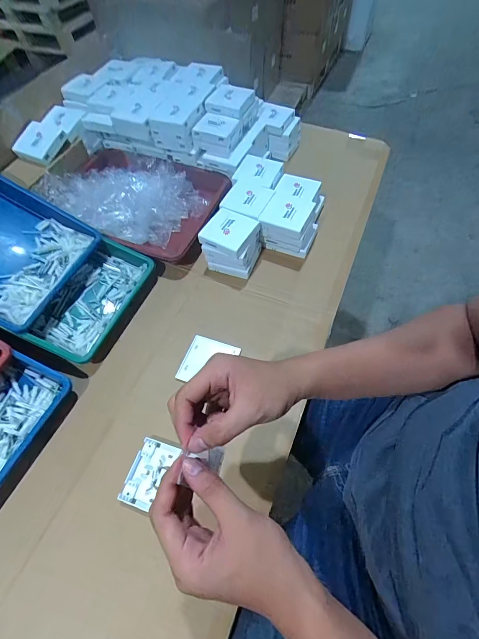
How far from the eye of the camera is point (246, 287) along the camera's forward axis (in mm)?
628

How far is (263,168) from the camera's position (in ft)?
2.158

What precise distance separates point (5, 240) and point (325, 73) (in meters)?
2.093

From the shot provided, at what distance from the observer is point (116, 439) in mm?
540

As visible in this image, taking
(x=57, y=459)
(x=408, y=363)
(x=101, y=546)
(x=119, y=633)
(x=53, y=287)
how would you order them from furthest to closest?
(x=53, y=287)
(x=57, y=459)
(x=101, y=546)
(x=119, y=633)
(x=408, y=363)

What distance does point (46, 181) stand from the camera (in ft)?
2.135

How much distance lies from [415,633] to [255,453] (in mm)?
249

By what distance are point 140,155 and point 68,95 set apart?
19.6 centimetres

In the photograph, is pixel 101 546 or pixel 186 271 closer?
pixel 101 546

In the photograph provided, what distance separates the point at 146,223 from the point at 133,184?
9.3 cm

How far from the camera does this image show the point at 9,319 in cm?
52.8

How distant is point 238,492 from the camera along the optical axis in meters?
0.450

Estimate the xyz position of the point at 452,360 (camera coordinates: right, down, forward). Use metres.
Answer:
(0.239, 0.046, 0.366)

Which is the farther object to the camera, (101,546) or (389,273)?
(389,273)

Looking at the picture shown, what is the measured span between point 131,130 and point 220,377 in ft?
2.084

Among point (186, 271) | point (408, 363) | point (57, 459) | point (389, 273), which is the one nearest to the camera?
point (408, 363)

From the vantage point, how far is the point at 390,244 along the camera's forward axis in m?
1.669

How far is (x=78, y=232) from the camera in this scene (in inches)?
24.34

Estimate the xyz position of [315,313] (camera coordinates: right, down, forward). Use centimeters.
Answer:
(13.7, -1.0, 59.3)

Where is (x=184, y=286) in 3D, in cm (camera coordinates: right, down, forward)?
(-10.6, -6.3, 62.7)

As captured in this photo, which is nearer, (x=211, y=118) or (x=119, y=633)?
(x=119, y=633)

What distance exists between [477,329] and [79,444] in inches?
22.99

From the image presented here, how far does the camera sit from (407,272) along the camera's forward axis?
1603 mm
